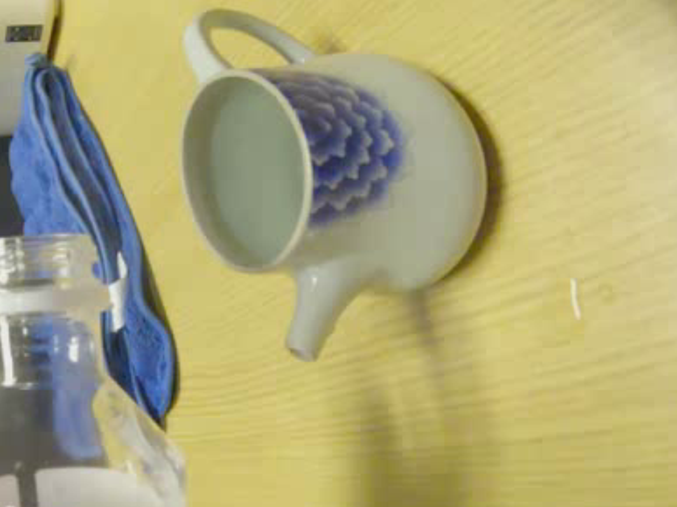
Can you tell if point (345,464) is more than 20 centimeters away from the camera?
yes
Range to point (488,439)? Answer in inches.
7.1 inches
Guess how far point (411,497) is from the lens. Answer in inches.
8.2 inches
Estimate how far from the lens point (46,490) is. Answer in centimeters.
7.8 centimeters
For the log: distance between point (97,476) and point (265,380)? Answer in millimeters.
201 millimeters
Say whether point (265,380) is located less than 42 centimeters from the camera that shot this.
yes
